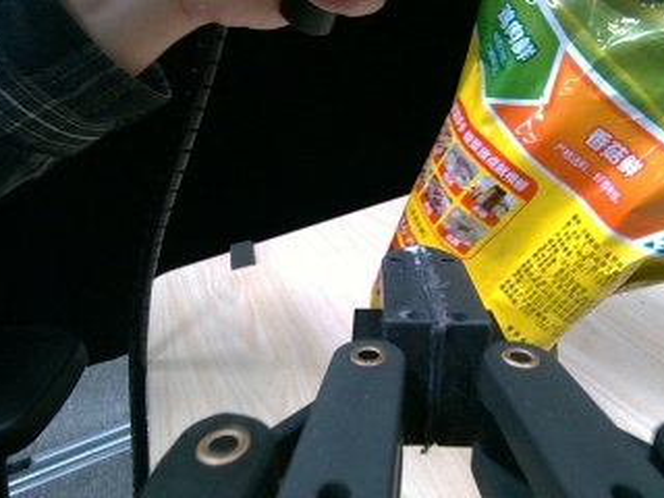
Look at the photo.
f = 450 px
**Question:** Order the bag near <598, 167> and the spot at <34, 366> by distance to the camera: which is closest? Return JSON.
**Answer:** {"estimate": "bag near <598, 167>"}

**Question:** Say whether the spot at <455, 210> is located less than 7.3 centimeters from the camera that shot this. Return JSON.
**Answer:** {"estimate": false}

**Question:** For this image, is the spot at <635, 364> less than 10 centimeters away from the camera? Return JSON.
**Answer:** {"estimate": false}

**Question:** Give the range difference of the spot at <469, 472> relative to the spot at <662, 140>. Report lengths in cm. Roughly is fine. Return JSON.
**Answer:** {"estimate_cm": 8}

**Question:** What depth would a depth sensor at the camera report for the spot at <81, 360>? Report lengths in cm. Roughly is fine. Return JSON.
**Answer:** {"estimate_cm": 28}

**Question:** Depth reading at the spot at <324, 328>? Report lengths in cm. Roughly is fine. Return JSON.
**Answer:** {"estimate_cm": 31}

